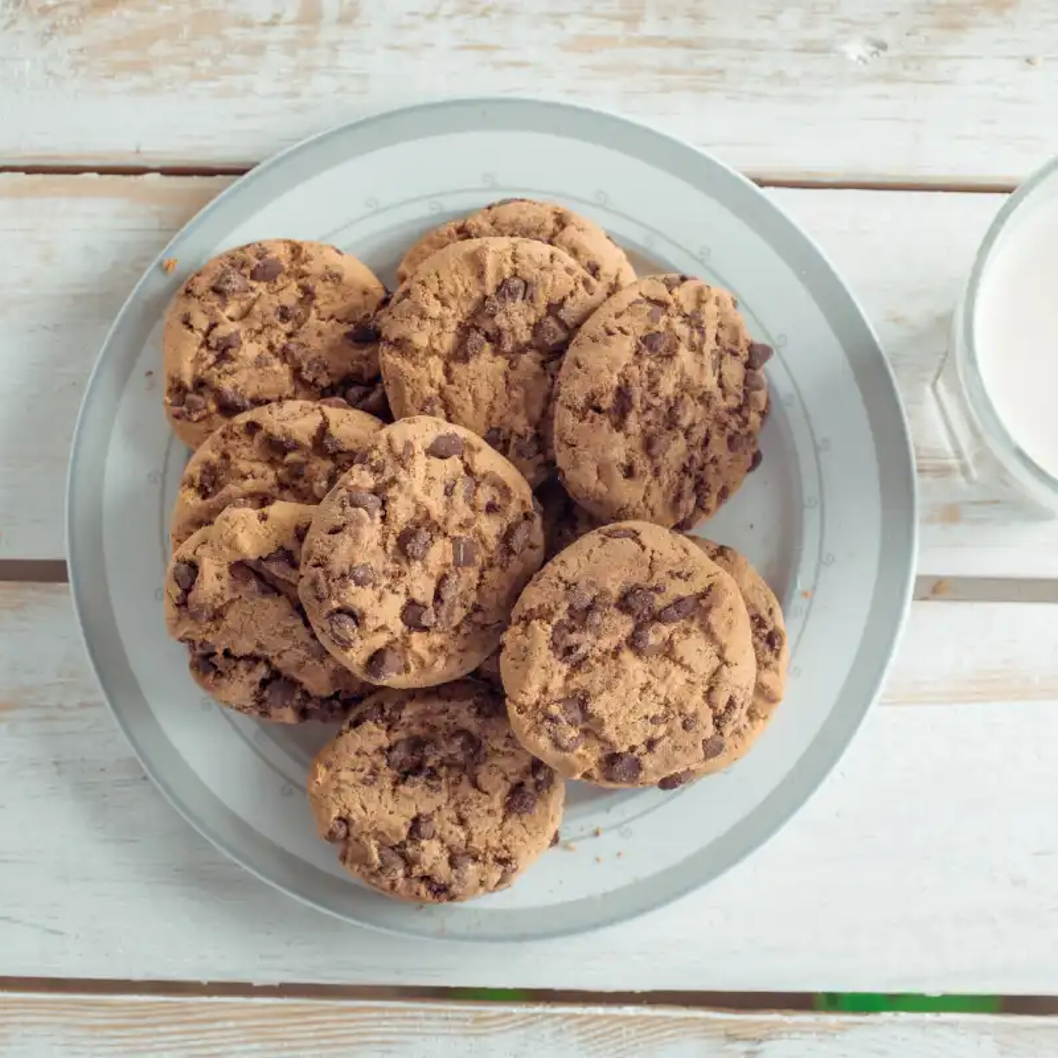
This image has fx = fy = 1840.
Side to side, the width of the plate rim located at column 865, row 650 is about 216 mm.
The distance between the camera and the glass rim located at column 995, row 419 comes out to 432 mm.
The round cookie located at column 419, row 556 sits 416 mm from the camera.
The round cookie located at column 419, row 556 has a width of 61 mm.
